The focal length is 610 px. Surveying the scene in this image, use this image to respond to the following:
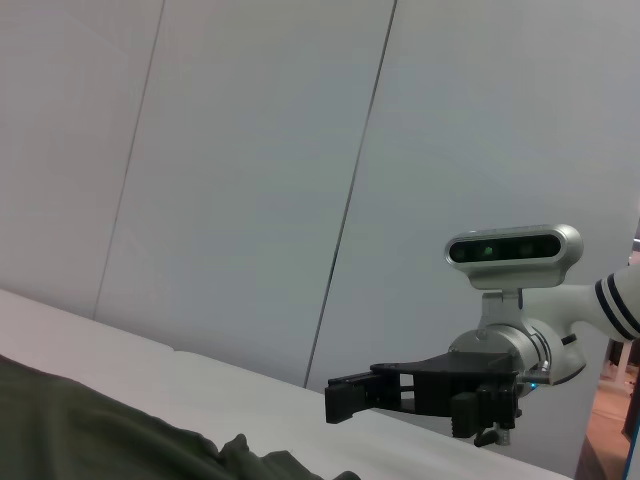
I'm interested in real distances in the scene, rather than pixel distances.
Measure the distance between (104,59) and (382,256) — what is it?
55.2 cm

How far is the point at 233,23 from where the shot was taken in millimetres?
938

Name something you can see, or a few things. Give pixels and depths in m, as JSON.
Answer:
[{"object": "table", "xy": [250, 390], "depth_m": 0.796}]

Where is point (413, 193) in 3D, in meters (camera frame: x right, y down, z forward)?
(0.142, -0.071, 0.861)

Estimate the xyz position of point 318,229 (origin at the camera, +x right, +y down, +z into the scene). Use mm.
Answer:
(8, -21, 897)

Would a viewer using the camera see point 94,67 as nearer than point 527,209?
No

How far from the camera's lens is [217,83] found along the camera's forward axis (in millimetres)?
943

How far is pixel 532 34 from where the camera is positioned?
2.707 feet

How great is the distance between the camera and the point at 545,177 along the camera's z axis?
817mm

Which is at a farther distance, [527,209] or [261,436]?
[527,209]

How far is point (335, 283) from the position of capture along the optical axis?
88.9 centimetres

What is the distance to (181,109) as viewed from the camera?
3.144 ft

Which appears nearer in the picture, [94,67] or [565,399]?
[565,399]

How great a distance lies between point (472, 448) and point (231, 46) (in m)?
0.670

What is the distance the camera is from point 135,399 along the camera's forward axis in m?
0.663

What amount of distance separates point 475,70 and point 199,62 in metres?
0.416

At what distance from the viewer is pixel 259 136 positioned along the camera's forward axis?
0.923 meters

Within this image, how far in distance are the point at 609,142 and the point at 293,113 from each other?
433 mm
